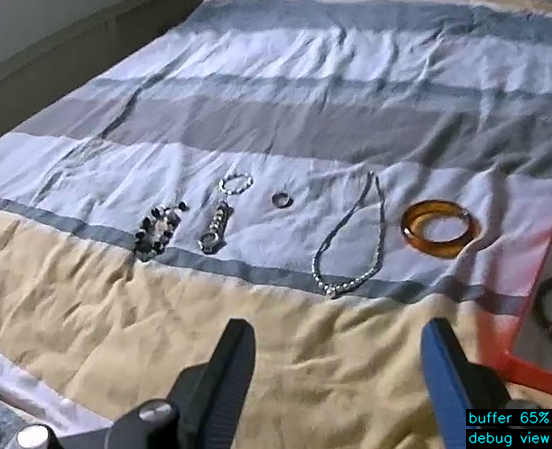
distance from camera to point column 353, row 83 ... 70.3cm
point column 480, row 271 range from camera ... 34.9cm
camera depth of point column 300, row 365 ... 31.3cm
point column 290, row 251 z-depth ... 41.9cm
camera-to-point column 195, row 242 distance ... 45.7cm
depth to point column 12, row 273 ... 47.3cm
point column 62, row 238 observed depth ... 50.5cm
